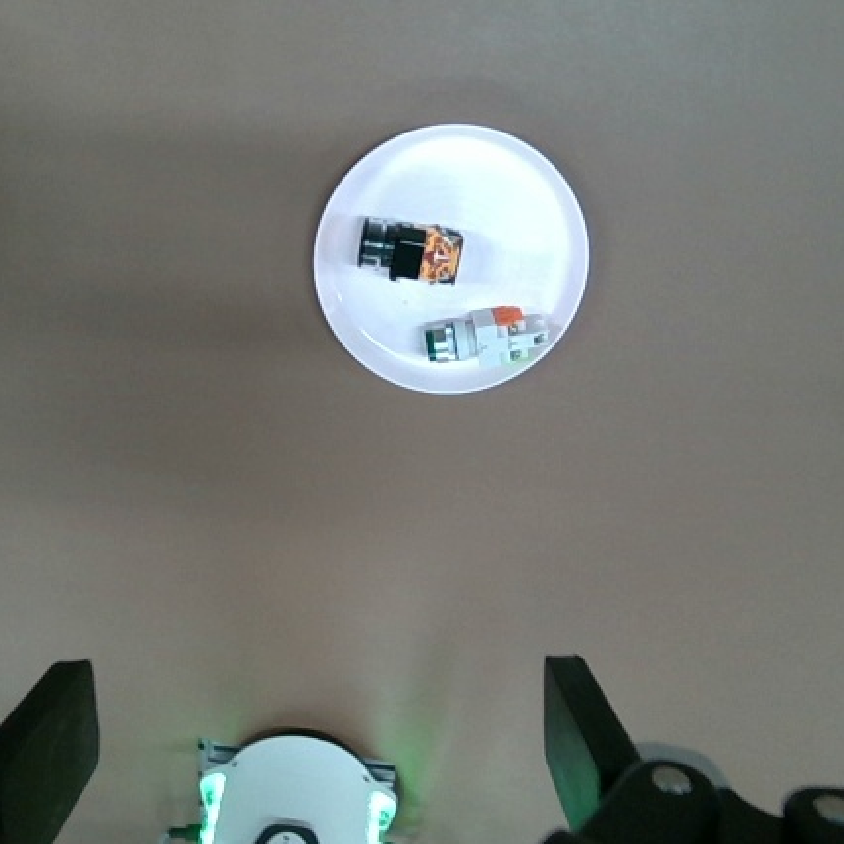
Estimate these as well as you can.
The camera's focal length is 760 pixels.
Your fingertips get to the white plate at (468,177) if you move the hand 7.9 centimeters right, 16.4 centimeters up and 35.9 centimeters forward.
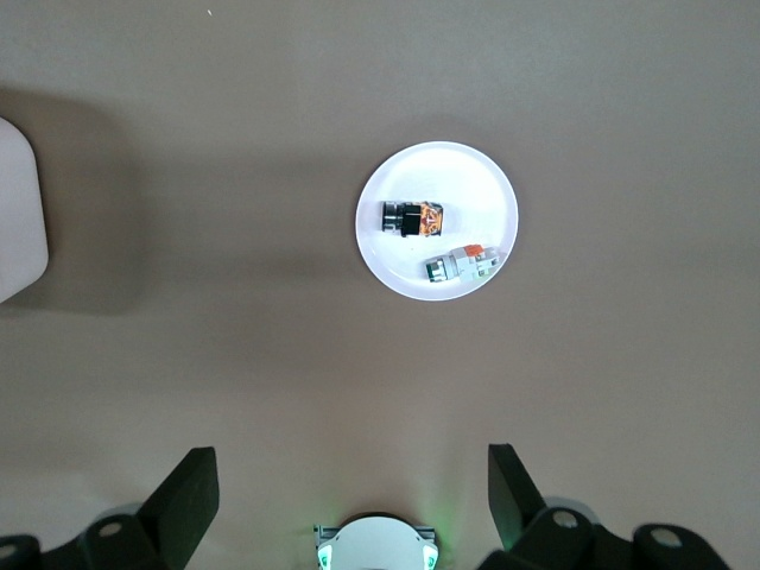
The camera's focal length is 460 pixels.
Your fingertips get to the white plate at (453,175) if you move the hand 9.3 centimeters right, 14.3 centimeters up and 36.9 centimeters forward.
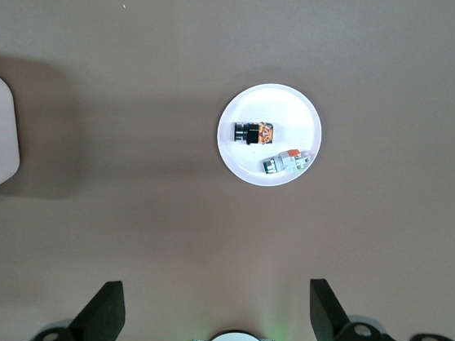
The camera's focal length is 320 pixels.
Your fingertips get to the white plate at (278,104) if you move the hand 8.6 centimeters right, 12.9 centimeters up and 40.7 centimeters forward.
